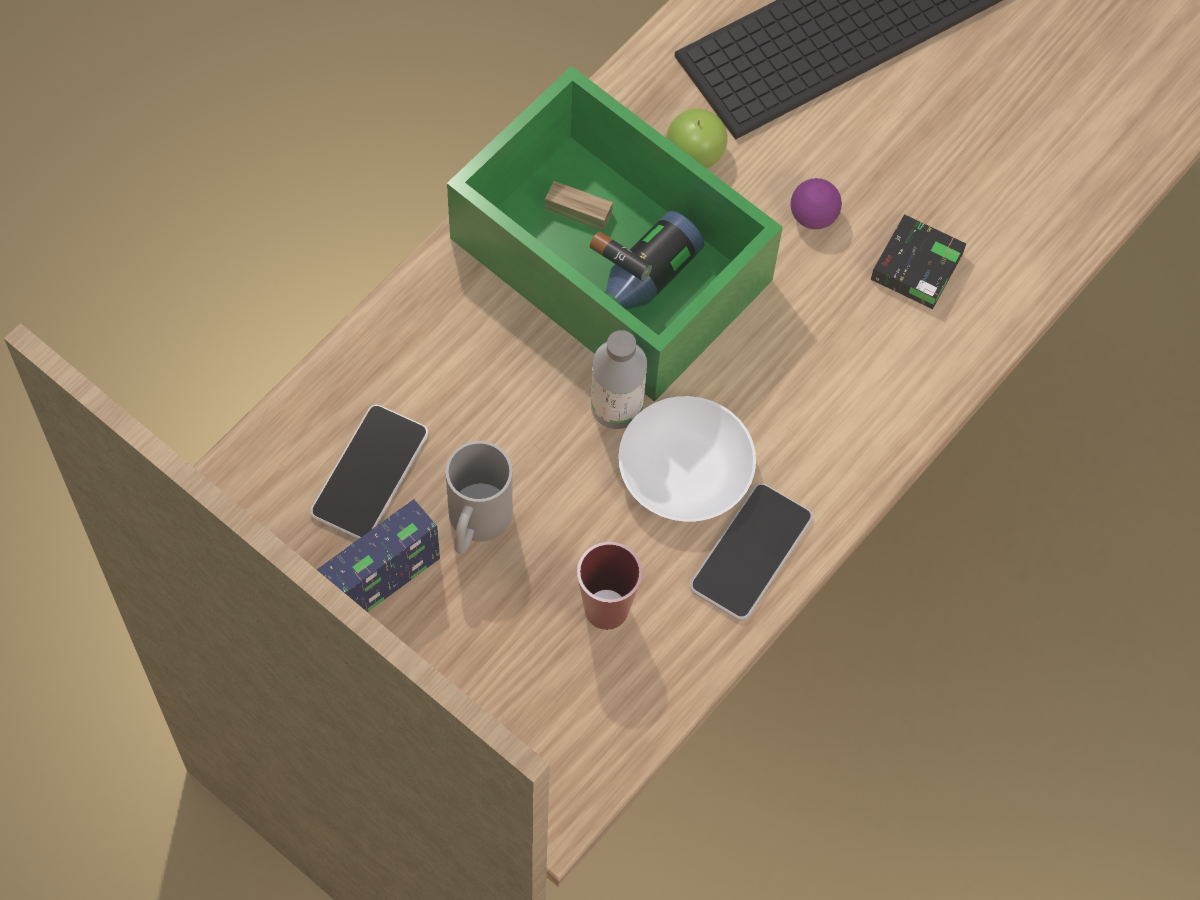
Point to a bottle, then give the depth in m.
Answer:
(618, 381), 2.555 m

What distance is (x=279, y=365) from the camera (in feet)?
11.62

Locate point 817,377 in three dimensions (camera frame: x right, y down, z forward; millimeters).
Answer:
(236, -79, 2685)

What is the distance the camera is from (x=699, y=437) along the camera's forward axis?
2647 mm

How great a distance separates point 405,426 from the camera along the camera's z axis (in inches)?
103.89

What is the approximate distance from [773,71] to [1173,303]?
1.05m

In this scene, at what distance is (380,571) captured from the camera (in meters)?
2.49

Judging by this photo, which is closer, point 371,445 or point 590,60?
point 371,445

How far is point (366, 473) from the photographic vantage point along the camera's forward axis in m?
2.62

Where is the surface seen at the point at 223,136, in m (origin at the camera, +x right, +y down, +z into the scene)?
(-0.563, -0.469, 3.697)

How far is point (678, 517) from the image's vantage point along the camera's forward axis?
2585 mm

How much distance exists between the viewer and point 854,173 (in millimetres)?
2793

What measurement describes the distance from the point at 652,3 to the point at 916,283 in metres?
1.25

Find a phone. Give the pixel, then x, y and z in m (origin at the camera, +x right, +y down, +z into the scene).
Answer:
(369, 472), at (-0.244, 0.024, 2.615)

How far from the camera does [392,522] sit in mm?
2504

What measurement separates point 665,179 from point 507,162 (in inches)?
6.84

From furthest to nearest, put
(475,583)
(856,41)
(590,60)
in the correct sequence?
1. (590,60)
2. (856,41)
3. (475,583)

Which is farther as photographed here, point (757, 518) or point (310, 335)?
point (310, 335)

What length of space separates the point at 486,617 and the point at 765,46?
0.76m
